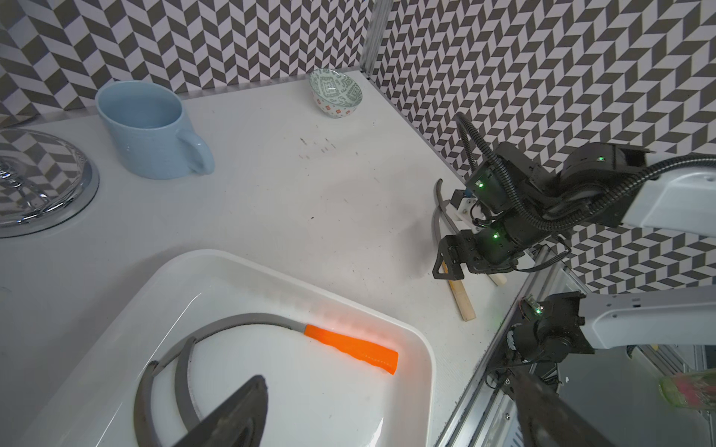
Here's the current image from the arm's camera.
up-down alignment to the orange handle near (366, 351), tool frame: down 22.3 centimeters
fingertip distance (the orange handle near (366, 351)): 30.0 centimeters
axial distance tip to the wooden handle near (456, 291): 32.7 centimeters
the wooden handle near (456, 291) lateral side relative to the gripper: right
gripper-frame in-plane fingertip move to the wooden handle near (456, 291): right 15.1 centimeters, down 21.7 centimeters
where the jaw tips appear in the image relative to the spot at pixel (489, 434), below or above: above
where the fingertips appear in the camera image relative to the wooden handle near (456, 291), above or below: below
